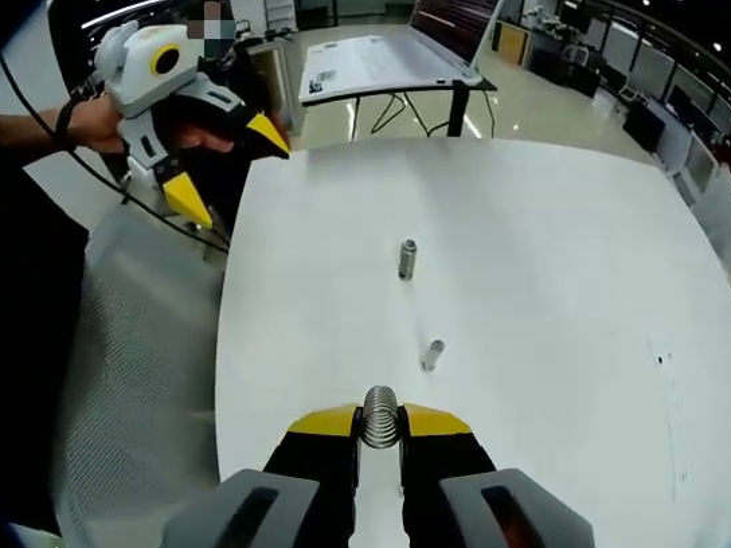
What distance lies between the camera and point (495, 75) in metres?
2.74

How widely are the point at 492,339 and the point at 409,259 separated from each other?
0.403 ft

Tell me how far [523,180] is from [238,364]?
499 mm

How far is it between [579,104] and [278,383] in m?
4.53

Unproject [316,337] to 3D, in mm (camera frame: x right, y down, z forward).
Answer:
(-51, 66, 287)

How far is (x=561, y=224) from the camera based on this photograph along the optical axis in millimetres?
359

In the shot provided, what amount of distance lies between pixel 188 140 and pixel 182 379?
0.813ft

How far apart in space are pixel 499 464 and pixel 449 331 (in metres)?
0.15

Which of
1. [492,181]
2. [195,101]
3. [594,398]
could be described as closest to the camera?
[195,101]

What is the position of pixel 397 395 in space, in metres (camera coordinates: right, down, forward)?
(0.029, 0.115, 0.251)

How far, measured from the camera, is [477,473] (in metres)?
0.06

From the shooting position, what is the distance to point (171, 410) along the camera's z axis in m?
0.23

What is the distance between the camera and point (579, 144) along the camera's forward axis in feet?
6.15

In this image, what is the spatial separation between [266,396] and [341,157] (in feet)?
1.25

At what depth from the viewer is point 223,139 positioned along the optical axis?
8.71 inches

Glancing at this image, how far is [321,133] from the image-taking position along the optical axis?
188.7cm

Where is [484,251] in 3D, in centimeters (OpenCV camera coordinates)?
(14.9, -2.9, 33.6)

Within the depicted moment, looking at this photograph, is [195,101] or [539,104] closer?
[195,101]

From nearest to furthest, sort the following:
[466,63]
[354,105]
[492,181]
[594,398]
1. [594,398]
2. [466,63]
3. [492,181]
4. [354,105]

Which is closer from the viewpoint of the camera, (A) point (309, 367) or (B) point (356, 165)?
(A) point (309, 367)

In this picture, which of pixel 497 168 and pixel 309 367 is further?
pixel 497 168

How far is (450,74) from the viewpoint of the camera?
1.066ft

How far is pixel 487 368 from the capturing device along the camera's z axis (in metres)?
0.26
